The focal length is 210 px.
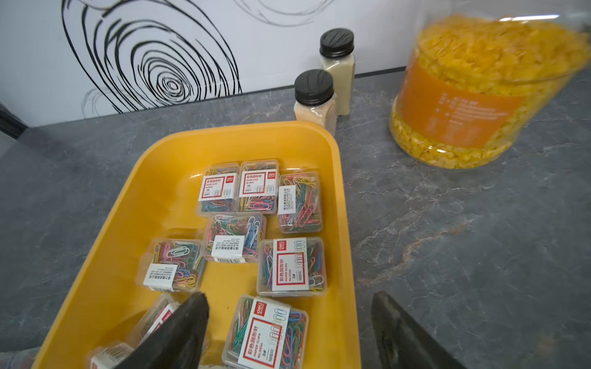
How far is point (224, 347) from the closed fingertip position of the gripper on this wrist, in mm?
137

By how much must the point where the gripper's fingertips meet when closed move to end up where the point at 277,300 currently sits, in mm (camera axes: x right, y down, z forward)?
(-13, 60, 116)

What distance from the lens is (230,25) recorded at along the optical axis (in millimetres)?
356

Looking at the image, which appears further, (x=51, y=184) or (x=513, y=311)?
(x=51, y=184)

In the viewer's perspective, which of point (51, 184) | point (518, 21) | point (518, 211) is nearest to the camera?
point (518, 21)

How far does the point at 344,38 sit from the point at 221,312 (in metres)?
0.327

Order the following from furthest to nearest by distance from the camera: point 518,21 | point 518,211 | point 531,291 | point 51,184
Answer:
point 51,184
point 518,211
point 531,291
point 518,21

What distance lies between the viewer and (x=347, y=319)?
0.467ft

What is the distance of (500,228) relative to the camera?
0.218 m

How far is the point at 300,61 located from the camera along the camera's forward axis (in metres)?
0.397

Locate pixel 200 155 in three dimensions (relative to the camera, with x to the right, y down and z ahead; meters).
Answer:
(-0.123, -0.037, 0.286)

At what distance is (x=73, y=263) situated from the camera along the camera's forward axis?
287 millimetres

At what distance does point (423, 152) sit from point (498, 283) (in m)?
0.139

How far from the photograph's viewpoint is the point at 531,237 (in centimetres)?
20.9

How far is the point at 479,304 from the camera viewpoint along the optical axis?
0.191 metres

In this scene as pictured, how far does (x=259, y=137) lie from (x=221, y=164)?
70mm

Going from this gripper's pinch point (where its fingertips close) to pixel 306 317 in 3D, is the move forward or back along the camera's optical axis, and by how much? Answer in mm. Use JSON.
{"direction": "forward", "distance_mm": 94}

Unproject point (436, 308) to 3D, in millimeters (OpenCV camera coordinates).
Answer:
(139, 109, 195)

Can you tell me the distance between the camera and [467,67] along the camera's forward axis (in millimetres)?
173

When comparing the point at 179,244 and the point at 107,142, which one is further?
the point at 107,142

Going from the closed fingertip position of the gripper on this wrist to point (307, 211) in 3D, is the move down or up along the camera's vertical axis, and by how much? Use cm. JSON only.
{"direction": "up", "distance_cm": 2.2}

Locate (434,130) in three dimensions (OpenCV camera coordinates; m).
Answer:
(0.158, -0.054, 0.223)

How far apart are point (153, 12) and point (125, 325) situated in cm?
42.9

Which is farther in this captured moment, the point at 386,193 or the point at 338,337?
the point at 386,193

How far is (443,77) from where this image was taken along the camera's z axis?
0.616 feet

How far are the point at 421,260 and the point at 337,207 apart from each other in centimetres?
11.5

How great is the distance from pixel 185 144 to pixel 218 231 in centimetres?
11.9
